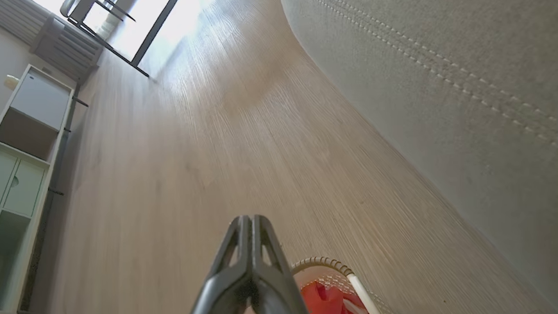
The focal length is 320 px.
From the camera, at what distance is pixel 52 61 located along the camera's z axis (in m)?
2.891

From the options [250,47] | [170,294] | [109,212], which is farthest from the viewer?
[109,212]

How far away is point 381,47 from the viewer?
0.254m

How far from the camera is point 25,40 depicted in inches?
115.26

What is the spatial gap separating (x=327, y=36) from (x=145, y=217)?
0.967 meters

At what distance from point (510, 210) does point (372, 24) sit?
162mm

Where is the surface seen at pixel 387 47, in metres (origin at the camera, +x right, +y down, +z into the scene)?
(0.080, -0.081, 0.247)

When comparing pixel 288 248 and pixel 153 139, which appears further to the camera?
pixel 153 139

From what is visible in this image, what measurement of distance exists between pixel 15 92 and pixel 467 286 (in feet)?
8.256

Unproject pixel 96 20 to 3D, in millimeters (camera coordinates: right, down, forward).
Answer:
(-1828, -1367, 3048)

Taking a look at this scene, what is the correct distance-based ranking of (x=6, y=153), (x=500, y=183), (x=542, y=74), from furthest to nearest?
1. (x=6, y=153)
2. (x=500, y=183)
3. (x=542, y=74)

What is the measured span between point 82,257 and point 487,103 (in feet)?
5.126

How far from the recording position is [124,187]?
4.278ft

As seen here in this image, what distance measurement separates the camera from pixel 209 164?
942mm

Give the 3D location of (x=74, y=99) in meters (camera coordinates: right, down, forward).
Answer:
(-1.668, -0.473, 2.436)

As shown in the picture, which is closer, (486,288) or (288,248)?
(486,288)

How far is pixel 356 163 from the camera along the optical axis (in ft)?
1.988

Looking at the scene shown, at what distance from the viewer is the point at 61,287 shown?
131.2 cm

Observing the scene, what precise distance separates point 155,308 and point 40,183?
1.301 metres

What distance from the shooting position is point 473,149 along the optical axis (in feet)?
0.694

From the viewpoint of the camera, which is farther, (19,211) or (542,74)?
(19,211)

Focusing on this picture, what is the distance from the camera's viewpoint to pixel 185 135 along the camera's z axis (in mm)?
1127

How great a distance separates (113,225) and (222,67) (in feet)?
2.533
